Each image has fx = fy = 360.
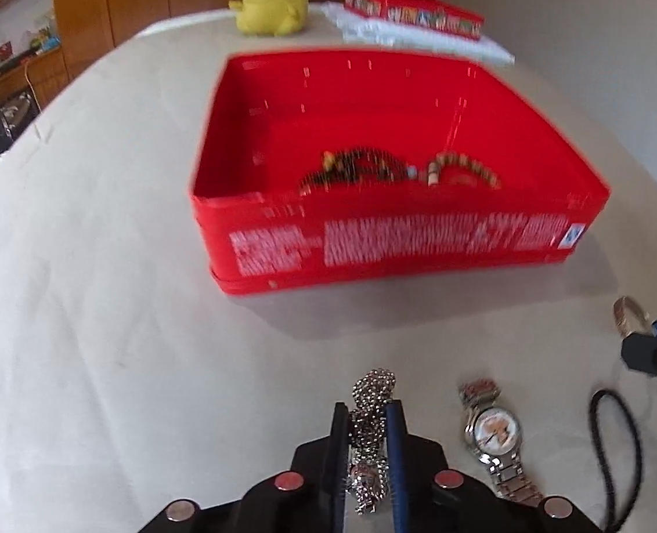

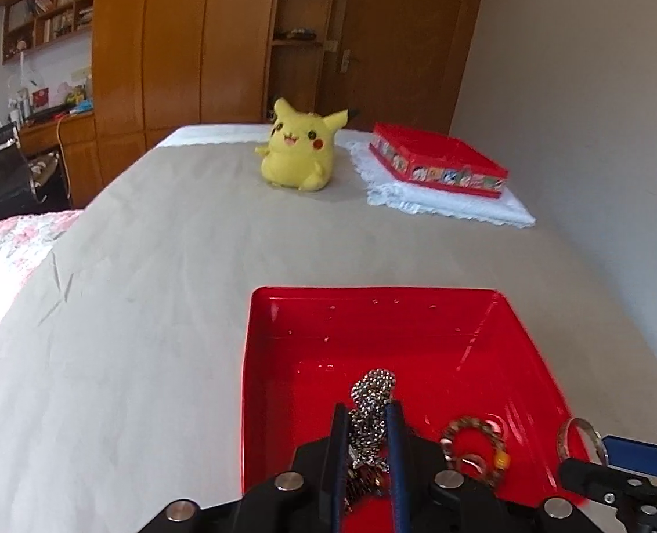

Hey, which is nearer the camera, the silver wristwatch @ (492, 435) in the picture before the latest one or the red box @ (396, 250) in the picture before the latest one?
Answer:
The silver wristwatch
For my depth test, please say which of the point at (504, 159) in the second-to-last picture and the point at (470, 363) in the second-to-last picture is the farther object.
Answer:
The point at (504, 159) in the second-to-last picture
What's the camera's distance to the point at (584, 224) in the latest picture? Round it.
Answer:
About 45 inches
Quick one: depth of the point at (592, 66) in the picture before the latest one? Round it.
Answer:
About 35 inches
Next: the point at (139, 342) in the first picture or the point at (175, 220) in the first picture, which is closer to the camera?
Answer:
The point at (139, 342) in the first picture
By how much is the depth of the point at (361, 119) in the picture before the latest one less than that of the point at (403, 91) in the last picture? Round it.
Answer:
81 inches
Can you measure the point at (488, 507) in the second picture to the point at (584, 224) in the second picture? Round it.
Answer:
About 58 inches
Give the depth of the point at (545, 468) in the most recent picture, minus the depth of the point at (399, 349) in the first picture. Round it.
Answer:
2 inches
